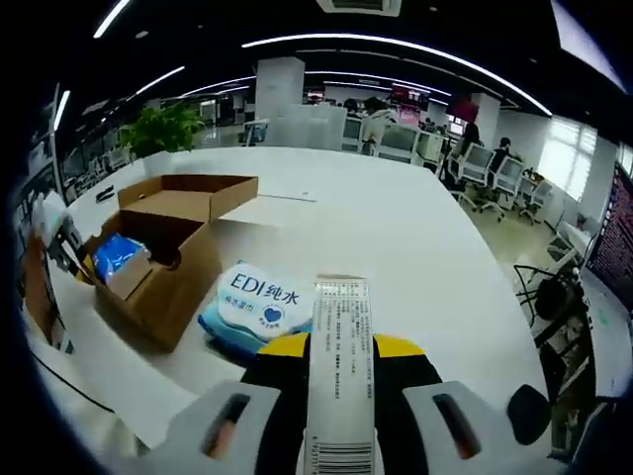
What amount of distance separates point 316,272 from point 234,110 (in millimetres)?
5577

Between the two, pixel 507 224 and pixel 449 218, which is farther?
pixel 507 224

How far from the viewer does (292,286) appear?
199mm

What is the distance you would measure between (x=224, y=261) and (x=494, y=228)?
9.946 feet

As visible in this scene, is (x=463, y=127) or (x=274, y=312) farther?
(x=463, y=127)

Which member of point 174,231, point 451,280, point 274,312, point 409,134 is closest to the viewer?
point 274,312

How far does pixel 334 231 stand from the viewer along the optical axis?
41.1 cm

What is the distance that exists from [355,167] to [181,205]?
2.118ft

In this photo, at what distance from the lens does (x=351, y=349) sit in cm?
9.0

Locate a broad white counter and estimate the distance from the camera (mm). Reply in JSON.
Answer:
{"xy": [396, 228], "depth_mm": 441}

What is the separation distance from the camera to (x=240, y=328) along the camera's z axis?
165mm

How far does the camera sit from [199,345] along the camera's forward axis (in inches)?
7.57

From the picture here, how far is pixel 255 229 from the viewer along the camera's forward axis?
39.5cm

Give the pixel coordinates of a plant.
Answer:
(163, 127)

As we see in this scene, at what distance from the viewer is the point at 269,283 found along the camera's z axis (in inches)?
7.88

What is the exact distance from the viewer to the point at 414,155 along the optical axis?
7.083 feet

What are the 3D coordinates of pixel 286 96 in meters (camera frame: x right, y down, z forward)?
(-1.152, -3.588, 4.138)

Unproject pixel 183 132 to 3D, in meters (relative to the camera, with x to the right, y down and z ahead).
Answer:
(-0.597, -0.437, 0.583)

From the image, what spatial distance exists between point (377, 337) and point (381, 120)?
248.0 centimetres
